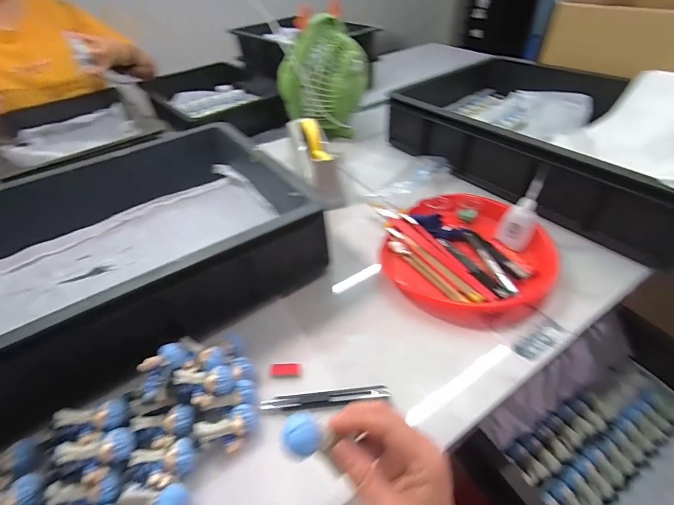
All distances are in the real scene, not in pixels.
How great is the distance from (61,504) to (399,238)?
48.5 cm

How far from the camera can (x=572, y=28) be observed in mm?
780

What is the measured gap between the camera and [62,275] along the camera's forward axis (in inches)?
21.59

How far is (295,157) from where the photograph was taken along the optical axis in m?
0.718

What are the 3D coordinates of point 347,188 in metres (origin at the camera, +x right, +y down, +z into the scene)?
(0.020, -0.126, 0.655)

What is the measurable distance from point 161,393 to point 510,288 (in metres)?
0.441

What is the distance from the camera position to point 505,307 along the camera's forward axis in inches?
16.70

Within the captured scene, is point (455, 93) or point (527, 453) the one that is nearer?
point (527, 453)

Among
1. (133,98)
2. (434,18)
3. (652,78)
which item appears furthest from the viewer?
(434,18)

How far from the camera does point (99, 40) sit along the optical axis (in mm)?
844

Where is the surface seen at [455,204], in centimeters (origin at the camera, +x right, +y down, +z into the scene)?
(20.3, -8.2, 56.6)

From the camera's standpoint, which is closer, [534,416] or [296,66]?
[534,416]

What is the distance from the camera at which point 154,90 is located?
1.036 metres

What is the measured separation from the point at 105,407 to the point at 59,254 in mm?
379

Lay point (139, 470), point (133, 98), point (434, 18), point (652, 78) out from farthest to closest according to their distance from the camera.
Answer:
1. point (434, 18)
2. point (133, 98)
3. point (652, 78)
4. point (139, 470)

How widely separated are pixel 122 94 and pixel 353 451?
3.808 ft

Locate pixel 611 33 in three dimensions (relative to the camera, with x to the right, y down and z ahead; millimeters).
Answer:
(614, -492, 738)

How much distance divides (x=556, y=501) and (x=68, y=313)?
26.22 inches

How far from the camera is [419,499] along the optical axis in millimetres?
218

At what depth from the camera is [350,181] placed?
67.9 cm

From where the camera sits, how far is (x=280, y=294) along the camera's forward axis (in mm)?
481

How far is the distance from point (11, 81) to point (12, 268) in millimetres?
655

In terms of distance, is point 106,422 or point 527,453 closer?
point 106,422
